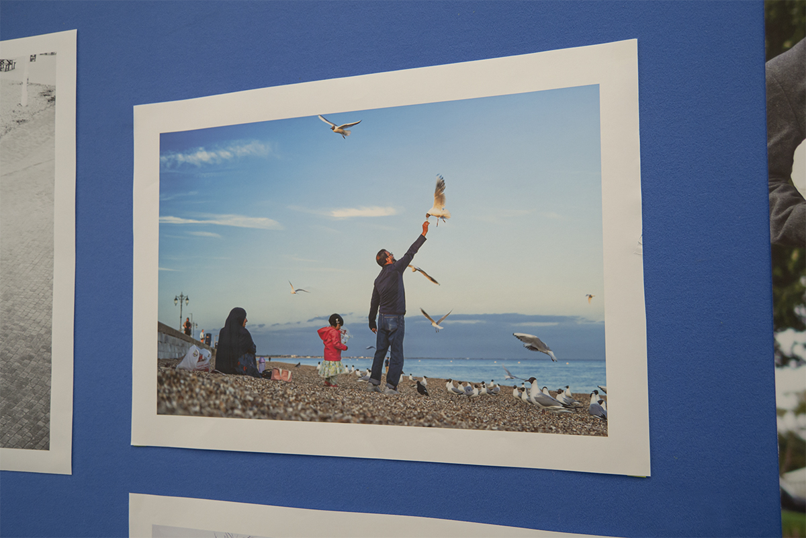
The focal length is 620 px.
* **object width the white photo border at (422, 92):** 0.56 m
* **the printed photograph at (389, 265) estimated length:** 0.50 m
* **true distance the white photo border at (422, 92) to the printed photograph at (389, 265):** 0.20 m
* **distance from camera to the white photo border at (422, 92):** 0.71 m
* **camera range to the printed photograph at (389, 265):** 0.70 m
